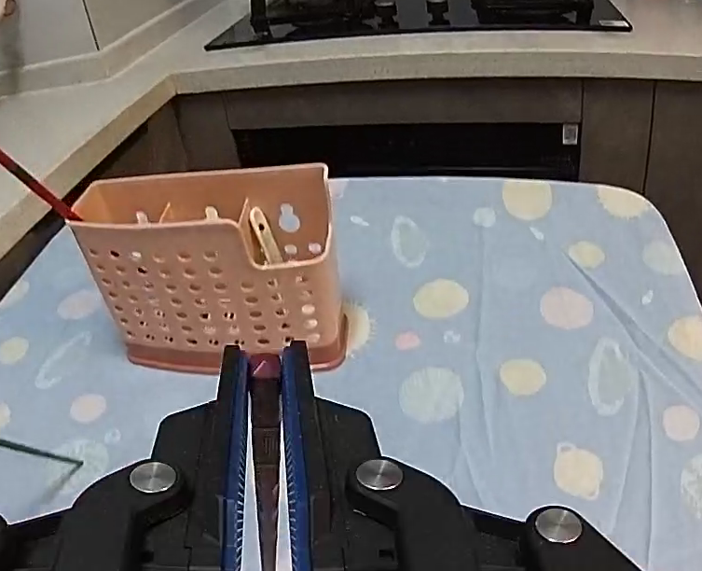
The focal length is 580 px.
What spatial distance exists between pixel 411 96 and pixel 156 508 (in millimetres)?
859

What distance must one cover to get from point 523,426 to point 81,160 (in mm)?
637

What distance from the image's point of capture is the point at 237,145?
98.3cm

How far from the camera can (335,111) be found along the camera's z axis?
0.902 m

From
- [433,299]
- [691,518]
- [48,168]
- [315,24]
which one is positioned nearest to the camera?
[691,518]

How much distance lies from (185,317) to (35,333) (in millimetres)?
196

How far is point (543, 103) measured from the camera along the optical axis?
2.692ft

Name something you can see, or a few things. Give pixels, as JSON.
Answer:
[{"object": "purple chopstick", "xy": [267, 491]}]

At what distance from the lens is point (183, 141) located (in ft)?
3.259

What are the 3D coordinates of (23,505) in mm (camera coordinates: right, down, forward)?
(-230, 168, 352)

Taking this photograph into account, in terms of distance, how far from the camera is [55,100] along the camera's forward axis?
892mm

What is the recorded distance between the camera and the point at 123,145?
2.618 feet

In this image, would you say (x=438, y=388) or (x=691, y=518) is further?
(x=438, y=388)

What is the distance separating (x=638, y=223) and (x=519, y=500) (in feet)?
1.067

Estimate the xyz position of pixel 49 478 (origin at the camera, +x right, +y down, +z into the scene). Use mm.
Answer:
(-216, 150, 371)

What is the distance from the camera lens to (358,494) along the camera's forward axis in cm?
7.7

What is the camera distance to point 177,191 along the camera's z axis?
41.4 centimetres

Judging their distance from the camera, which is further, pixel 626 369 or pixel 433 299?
pixel 433 299
